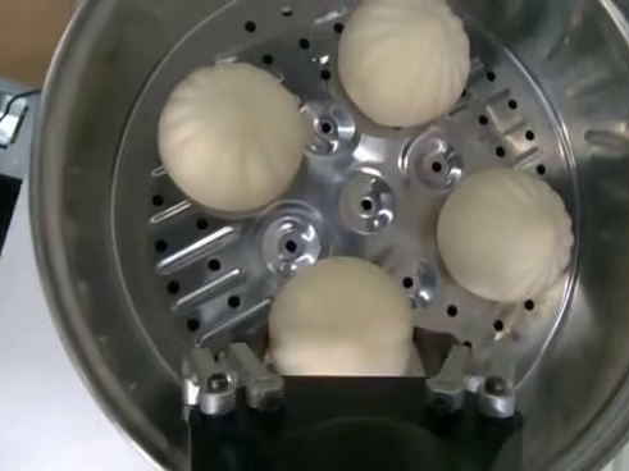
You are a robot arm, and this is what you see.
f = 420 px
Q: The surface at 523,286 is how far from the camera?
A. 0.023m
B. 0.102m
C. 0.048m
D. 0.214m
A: D
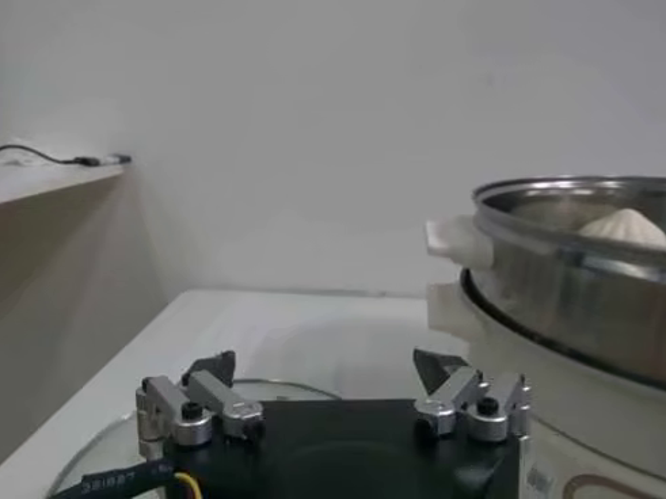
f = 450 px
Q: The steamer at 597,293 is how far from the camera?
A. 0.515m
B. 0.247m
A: B
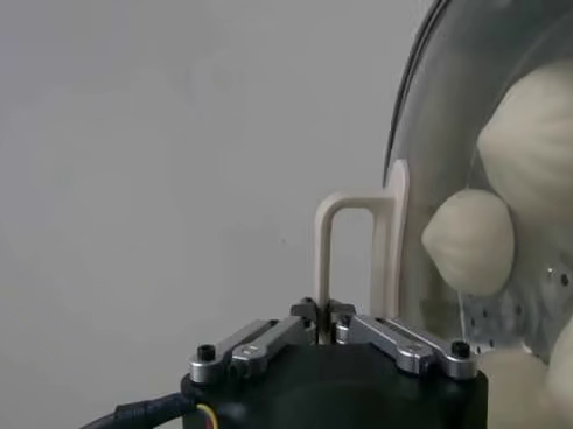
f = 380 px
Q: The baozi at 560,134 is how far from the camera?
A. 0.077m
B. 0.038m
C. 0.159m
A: C
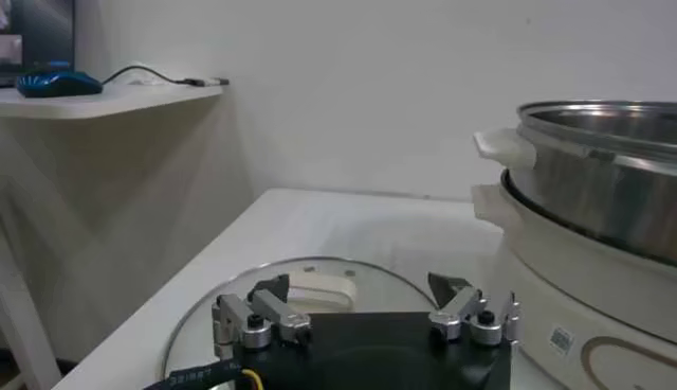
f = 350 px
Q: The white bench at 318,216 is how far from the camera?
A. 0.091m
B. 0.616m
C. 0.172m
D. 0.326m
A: B
